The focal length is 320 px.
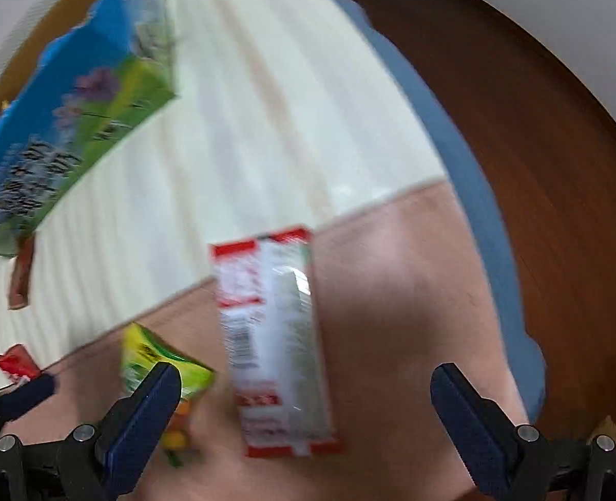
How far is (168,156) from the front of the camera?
0.21 m

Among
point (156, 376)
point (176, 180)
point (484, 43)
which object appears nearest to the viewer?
point (156, 376)

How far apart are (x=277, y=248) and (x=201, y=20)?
250mm

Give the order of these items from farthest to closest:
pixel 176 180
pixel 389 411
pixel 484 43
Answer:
pixel 484 43
pixel 176 180
pixel 389 411

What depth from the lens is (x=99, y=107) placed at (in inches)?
7.85

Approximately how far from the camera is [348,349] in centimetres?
17.9

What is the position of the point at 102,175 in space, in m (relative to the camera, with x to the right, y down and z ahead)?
(-0.181, -0.069, 0.232)

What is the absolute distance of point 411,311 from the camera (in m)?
0.18

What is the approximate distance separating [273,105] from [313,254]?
10.7cm

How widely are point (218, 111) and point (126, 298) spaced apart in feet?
0.52

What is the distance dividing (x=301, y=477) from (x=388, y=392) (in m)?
0.09

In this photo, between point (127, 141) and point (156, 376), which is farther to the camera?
point (127, 141)

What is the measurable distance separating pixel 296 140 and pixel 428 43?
1.31 metres

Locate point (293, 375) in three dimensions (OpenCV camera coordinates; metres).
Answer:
(-0.009, 0.074, 0.178)

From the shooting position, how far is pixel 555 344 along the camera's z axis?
2.409ft

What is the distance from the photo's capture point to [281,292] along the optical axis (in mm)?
186

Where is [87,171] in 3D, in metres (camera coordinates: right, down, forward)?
(-0.213, -0.081, 0.246)

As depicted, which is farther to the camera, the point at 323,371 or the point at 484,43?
the point at 484,43

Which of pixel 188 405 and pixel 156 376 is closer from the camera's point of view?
pixel 156 376

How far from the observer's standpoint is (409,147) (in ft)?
0.60

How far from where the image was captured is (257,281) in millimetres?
189

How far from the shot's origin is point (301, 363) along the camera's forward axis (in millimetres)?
179

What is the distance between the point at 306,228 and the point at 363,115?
8.3 centimetres
